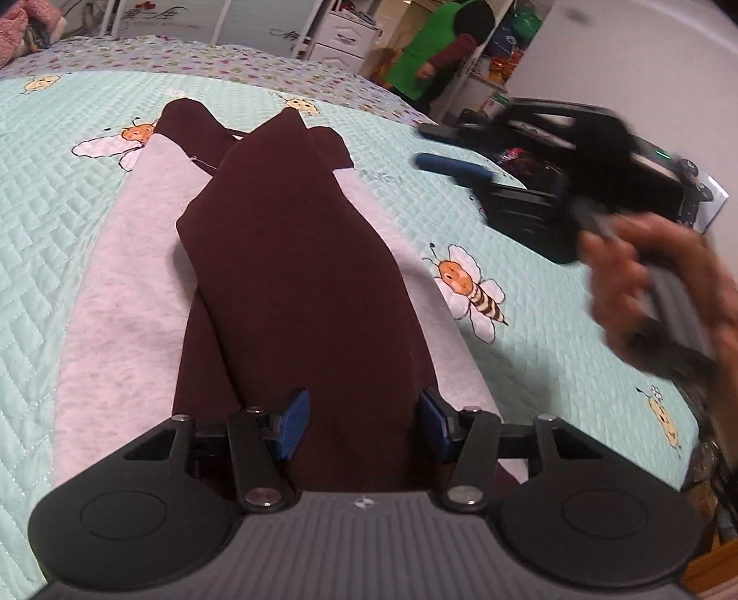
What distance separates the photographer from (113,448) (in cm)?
9.7

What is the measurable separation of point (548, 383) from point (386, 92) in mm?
1341

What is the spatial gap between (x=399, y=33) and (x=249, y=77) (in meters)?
4.097

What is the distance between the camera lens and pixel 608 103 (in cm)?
130.3

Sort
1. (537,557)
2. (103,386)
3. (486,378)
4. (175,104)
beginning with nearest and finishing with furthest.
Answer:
(537,557) → (103,386) → (486,378) → (175,104)

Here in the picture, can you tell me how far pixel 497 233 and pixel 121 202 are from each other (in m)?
0.485

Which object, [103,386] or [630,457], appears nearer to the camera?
[103,386]

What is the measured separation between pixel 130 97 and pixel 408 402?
0.582m

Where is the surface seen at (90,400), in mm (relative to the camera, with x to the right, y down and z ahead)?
(-111, 36, 104)

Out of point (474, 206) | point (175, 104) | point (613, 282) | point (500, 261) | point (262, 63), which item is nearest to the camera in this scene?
point (613, 282)

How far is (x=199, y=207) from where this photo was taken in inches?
6.89

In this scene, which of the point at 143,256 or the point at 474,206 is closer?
the point at 143,256

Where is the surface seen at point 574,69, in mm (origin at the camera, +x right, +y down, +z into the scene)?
(1342, -1543, 1430)

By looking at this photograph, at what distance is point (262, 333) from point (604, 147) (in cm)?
21.7

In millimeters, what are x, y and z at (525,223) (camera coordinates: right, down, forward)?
(114, -63, 215)

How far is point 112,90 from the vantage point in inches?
14.42

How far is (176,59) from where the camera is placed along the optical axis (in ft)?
2.006

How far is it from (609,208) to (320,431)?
0.208 meters

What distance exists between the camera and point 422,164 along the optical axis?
8.10 inches

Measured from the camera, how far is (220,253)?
161 millimetres

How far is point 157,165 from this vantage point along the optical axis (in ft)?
0.744

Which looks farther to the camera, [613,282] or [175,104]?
[175,104]

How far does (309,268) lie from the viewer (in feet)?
0.545
